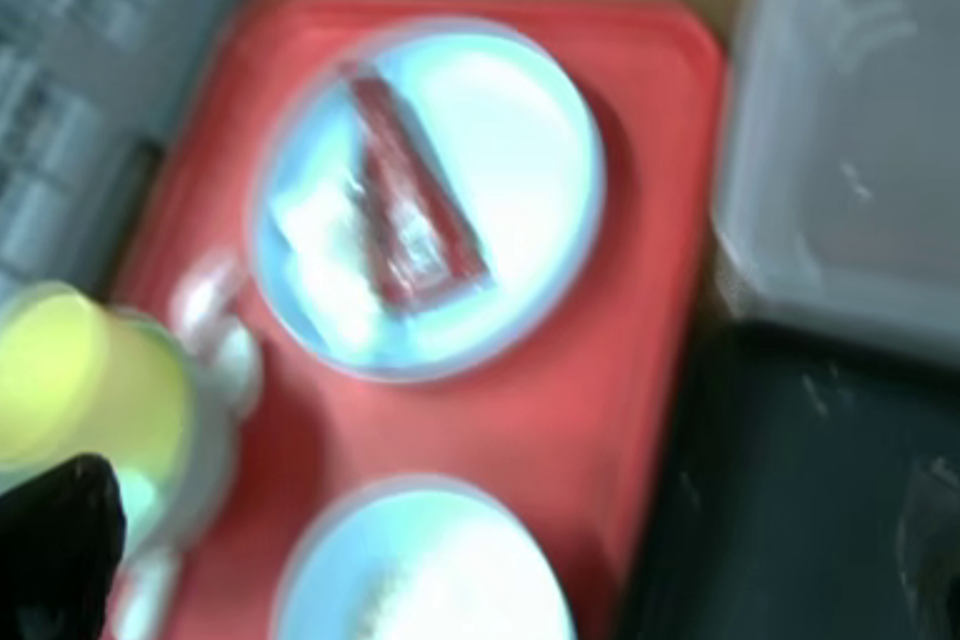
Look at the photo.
* **the red wrapper seen at (x=426, y=261) from gripper fingertips (millimeters):** 288
* **depth at the yellow cup seen at (x=76, y=381) (millimeters):** 327
* **the yellow cup seen at (x=76, y=381) left or right of hand:** left
* **depth reading for the red tray seen at (x=536, y=426) (millimeters):** 354
* **the red tray seen at (x=536, y=426) left-right relation to gripper:** right
